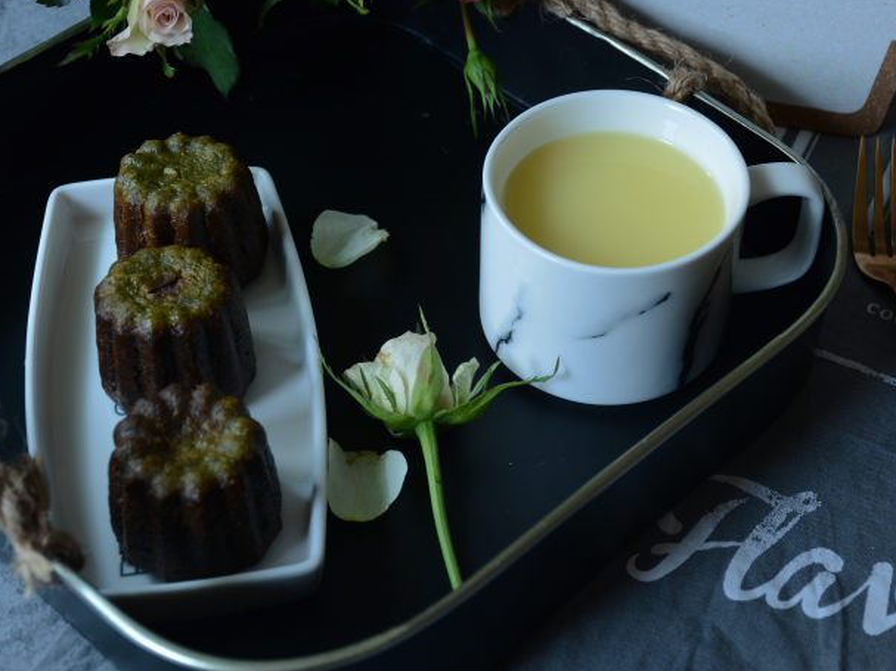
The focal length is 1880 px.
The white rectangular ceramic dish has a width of 10 centimeters.
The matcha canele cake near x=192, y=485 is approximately 6 centimeters in width.
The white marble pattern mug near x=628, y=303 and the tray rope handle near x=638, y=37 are 15 centimeters apart.
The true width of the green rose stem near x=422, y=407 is 6 centimeters.
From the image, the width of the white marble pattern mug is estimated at 10 centimeters.
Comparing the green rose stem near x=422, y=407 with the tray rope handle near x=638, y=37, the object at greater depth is the tray rope handle.
